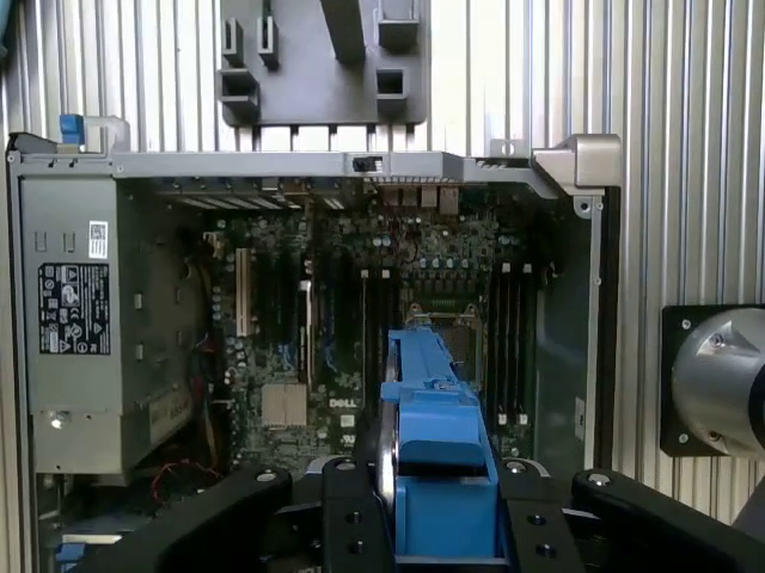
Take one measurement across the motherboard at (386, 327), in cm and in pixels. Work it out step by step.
True size ~ 31.5 cm
Opposite edges: (216, 340), (532, 317)
Size in the image = sqrt((532 - 216)**2 + (340 - 317)**2) = 317 px
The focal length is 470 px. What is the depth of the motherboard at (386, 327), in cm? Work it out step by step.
Distance from the camera = focal length * true size / size in the image = 470 * 31.5 / 317 = 46.7 cm
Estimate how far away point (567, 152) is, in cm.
31.2
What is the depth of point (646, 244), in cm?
48.1
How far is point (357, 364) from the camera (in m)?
0.469
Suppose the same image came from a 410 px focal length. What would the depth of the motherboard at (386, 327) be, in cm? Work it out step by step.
Distance from the camera = focal length * true size / size in the image = 410 * 31.5 / 317 = 40.7 cm
